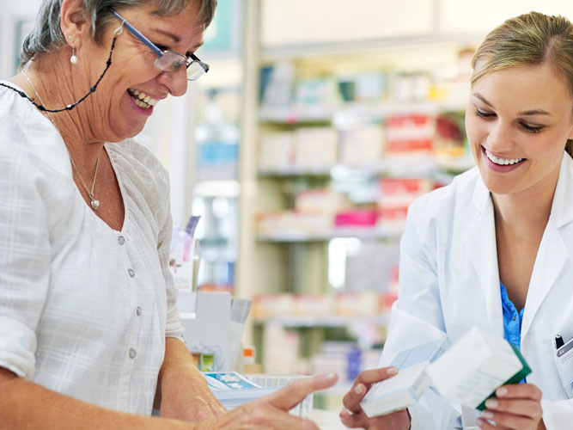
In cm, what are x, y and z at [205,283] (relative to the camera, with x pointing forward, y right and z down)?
(590, -52, 44)

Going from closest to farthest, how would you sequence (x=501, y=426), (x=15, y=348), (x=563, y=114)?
(x=15, y=348) < (x=501, y=426) < (x=563, y=114)

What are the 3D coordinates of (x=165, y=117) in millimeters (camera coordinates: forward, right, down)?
(6034, -791, -641)

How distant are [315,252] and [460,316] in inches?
145

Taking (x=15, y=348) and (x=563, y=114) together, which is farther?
(x=563, y=114)

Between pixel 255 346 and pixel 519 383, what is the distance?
14.0ft

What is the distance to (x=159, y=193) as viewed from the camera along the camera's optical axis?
1791mm

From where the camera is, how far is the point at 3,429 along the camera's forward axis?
122cm

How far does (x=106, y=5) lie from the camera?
1.45 meters

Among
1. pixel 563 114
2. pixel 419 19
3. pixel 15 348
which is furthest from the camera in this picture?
pixel 419 19

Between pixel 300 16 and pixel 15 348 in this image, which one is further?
pixel 300 16

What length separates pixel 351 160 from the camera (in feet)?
17.4

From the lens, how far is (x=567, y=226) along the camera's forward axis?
1975 millimetres

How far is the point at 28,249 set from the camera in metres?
1.29

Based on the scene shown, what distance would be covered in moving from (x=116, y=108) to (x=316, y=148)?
12.9 feet

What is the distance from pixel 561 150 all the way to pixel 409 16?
3.45m

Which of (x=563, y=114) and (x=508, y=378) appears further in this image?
(x=563, y=114)

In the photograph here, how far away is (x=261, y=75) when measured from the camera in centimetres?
565

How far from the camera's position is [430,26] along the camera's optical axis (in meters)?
5.17

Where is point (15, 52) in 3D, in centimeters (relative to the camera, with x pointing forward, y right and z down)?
(400, -116, -70)

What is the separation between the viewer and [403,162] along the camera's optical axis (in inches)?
200

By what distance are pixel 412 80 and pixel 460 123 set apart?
389mm

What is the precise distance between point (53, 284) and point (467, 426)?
980 mm
